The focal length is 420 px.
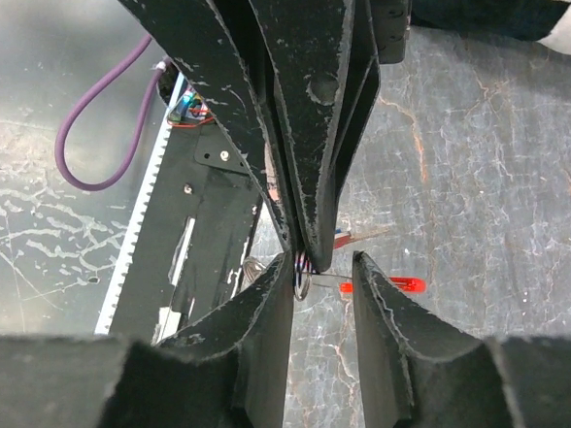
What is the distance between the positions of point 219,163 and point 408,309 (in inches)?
15.23

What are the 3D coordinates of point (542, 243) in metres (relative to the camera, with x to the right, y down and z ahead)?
(0.274, 0.031, 0.421)

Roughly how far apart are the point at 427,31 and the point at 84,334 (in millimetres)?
501

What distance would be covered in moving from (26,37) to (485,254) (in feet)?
1.884

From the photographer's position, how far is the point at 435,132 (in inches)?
17.92

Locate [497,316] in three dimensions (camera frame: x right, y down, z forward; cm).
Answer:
(21.8, 10.6, 40.9)

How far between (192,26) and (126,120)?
0.426 metres

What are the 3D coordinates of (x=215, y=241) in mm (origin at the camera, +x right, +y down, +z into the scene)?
(-72, 28, 448)

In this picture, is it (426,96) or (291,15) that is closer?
(291,15)

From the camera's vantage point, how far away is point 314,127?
11.3 centimetres

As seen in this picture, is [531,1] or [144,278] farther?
[144,278]

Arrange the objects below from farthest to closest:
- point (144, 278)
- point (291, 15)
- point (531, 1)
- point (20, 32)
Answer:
point (20, 32) → point (144, 278) → point (531, 1) → point (291, 15)

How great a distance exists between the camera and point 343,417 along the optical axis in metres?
0.403

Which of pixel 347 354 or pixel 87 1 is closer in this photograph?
pixel 347 354

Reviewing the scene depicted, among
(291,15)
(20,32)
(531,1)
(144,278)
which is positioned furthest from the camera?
(20,32)

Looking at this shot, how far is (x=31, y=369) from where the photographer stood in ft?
0.110

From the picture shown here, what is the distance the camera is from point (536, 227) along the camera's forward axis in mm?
424

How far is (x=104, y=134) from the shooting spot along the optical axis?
1.585 ft

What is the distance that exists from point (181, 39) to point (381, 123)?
39.4cm

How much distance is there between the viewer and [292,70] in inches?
3.89

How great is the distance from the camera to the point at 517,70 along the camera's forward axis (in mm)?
463

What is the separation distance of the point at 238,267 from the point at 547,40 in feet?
1.282

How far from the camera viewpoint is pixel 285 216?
13.9 centimetres
